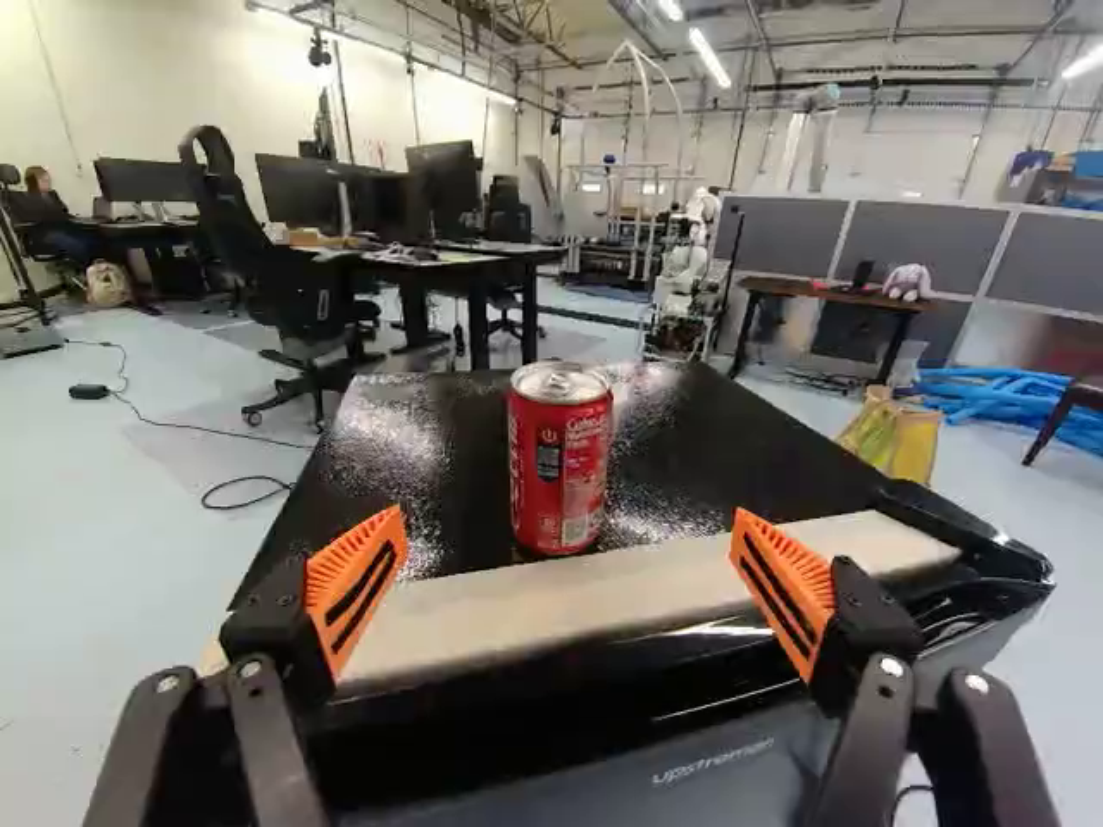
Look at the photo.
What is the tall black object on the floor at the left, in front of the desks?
It is a black office chair with a headrest.

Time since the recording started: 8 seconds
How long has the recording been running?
The recording has been running for 8 seconds.

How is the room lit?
The room is brightly lit by long strip lights overhead.

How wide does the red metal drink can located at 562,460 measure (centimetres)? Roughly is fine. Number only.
6

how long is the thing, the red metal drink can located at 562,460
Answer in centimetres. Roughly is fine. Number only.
12

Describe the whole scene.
A red drink can stands on a shiny black surface, with two orange-tipped gripper fingers in front of it. Behind it is a large workspace with desks, monitors, office chairs and grey partitions. A person is sitting at a desk on the far left.

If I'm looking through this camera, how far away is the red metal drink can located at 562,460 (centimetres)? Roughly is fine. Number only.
22

